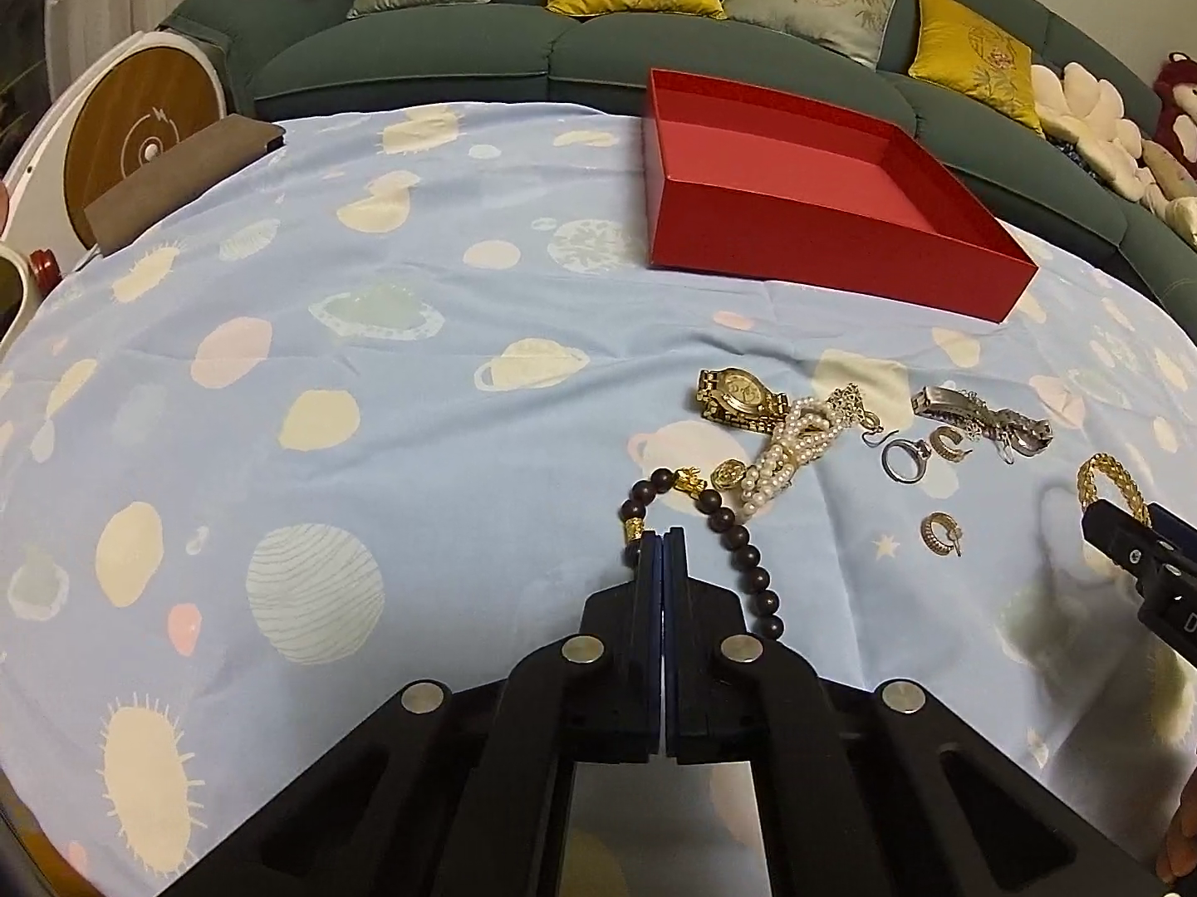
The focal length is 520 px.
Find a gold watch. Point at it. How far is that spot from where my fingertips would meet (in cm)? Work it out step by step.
Where the fingertips would meet: at (666, 554), depth ≈ 13.1 cm
Gold watch: at (740, 394), depth ≈ 19.3 cm
Ahead = object depth − fingertip depth = 19.3 − 13.1 = 6.2 cm
Right of the fingertips ≈ 2.8 cm
Down from the fingertips ≈ -4.4 cm
Total distance = √(ahead² + right² + down²) = √(6.2² + 2.8² + (-4.4)²) = 8.1 cm
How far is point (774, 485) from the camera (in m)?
0.176
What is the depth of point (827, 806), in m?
0.046
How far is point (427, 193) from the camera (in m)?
0.265
